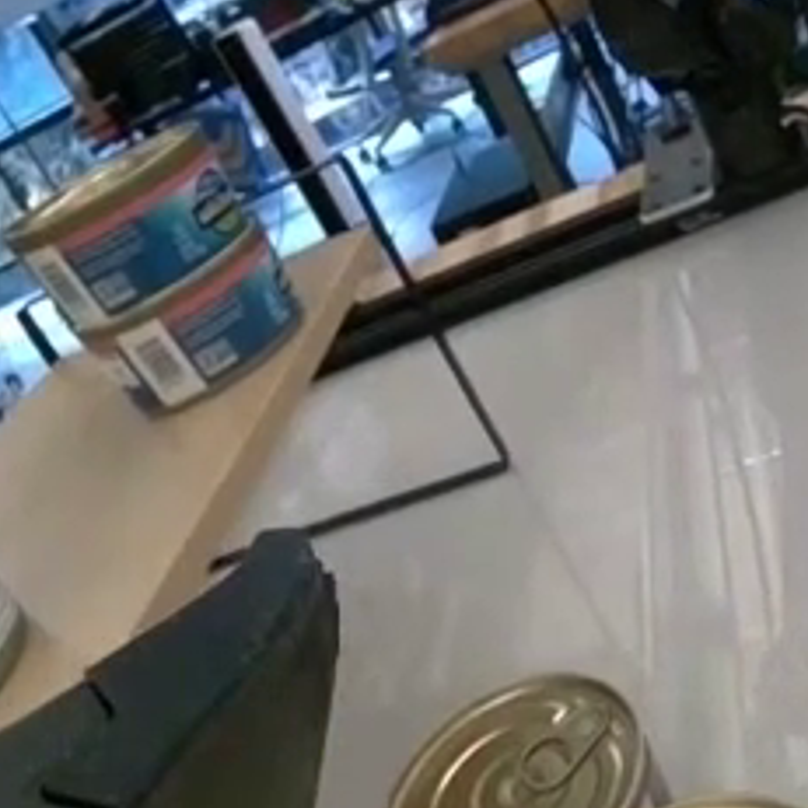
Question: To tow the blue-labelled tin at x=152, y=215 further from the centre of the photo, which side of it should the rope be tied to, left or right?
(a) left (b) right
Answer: a

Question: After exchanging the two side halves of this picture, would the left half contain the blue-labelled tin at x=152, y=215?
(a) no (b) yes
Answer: a

